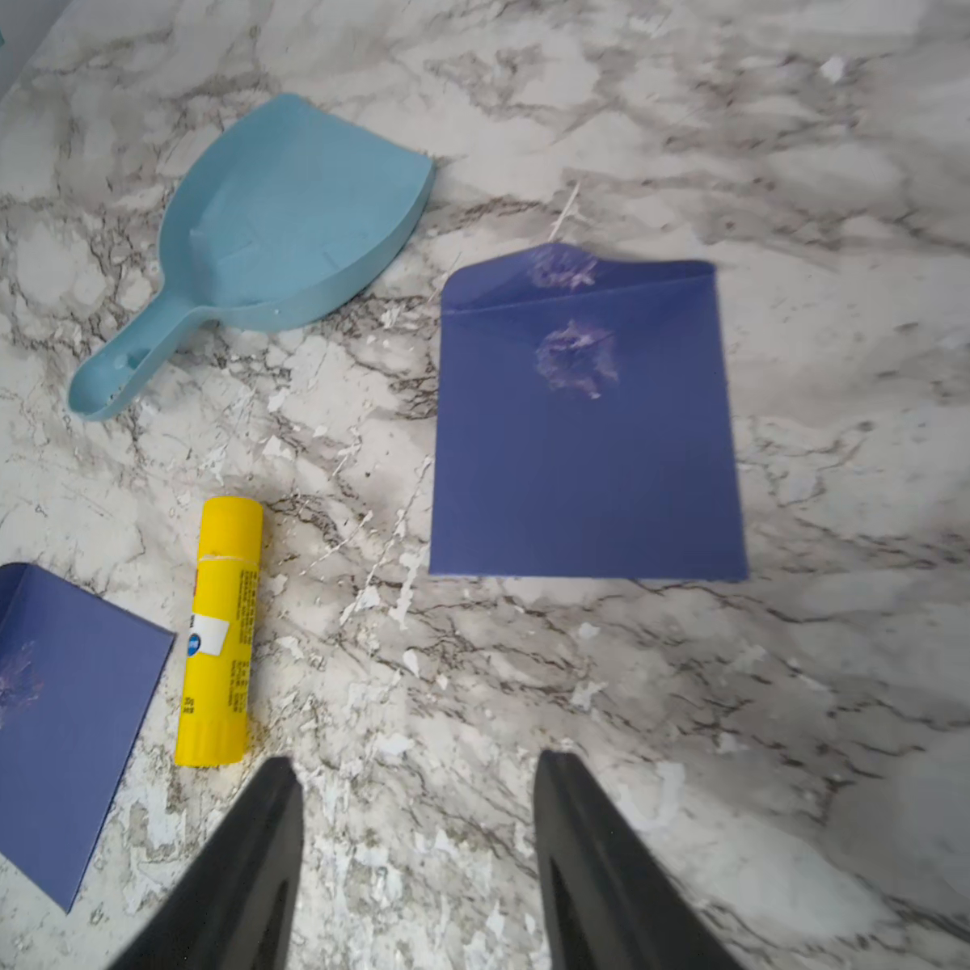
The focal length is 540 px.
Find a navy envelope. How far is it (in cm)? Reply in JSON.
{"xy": [587, 453], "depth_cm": 20.8}
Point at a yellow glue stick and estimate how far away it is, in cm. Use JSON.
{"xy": [209, 742], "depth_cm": 20.2}
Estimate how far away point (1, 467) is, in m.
0.322
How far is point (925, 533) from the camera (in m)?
0.166
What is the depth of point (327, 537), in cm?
23.6
